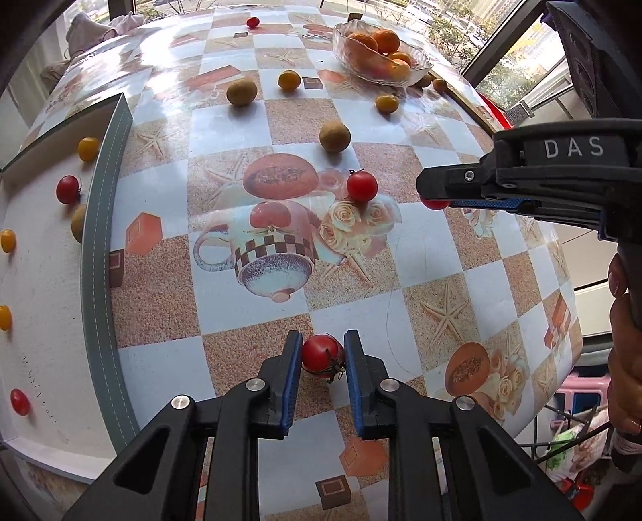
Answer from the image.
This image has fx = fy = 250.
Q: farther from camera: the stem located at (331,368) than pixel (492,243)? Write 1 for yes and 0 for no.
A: 0
